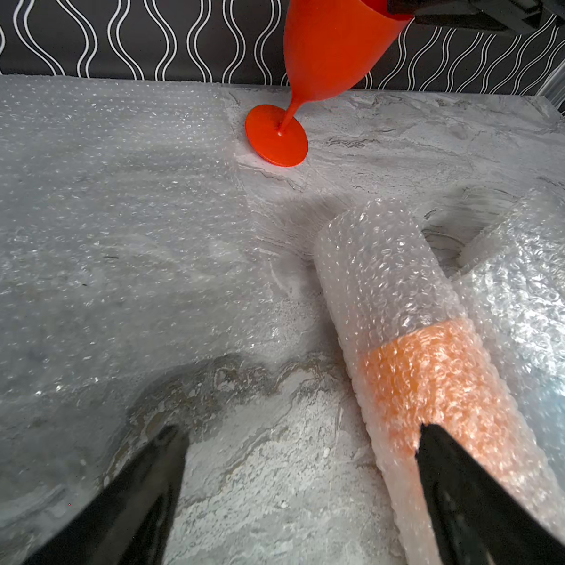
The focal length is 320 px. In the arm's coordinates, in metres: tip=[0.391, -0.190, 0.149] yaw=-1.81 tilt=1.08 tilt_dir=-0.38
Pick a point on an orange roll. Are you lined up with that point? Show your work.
Orange roll: at (423, 362)
Going straight down, the gripper lands at: (254, 474)
Offset right in the picture ≈ 0.084 m
Offset up in the picture ≈ 0.048 m
Picture right, in the arm's axes = (cos(yaw), sin(yaw)) = (cos(-1.81), sin(-1.81)) = (-0.237, -0.972)
Picture up, in the arm's axes = (-sin(yaw), cos(yaw)) = (0.972, -0.237)
Move = offset right × picture right + offset up × picture up = 0.084 × (-0.237, -0.972) + 0.048 × (0.972, -0.237) = (0.027, -0.093) m
Target = tip + move = (0.391, -0.190) + (0.027, -0.093) = (0.418, -0.283) m
Distance to move = √(0.027² + (-0.093)²) = 0.097 m
Lined up (within 0.02 m)? 0.097 ≥ 0.02, so no
